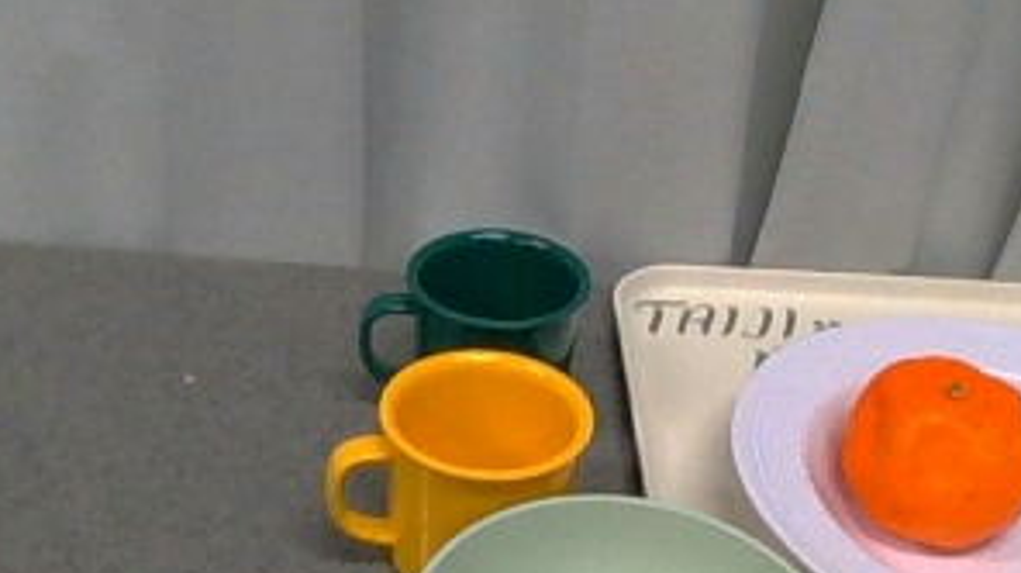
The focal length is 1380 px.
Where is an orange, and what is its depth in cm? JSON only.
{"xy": [943, 450], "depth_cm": 51.2}
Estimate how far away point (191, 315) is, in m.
0.67
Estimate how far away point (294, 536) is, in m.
0.54
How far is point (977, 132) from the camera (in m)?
0.67
